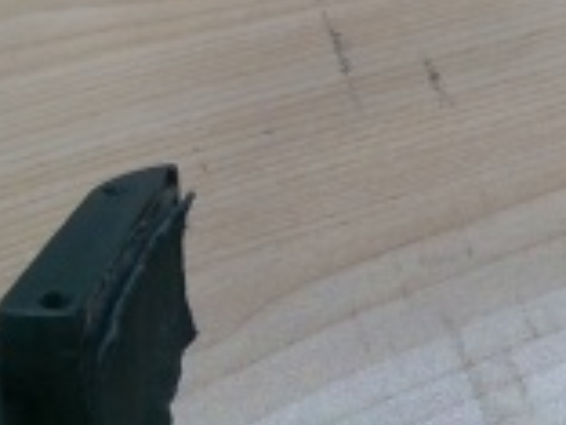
The distance from the camera to point (404, 81) is 20 cm.
Looking at point (397, 150) and point (168, 219), what sits nearer the lens is point (168, 219).
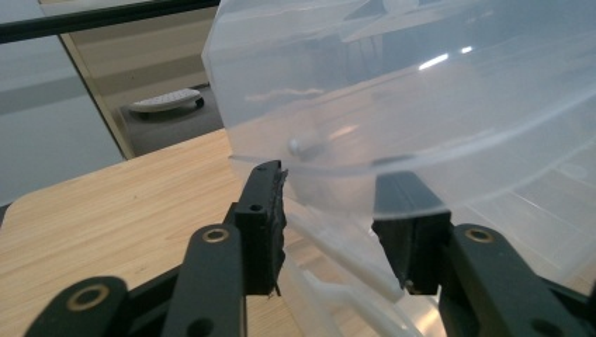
The distance from the camera to point (21, 311) is 26 cm.
Looking at point (144, 132) and point (138, 82), what sits nearer the lens is point (138, 82).
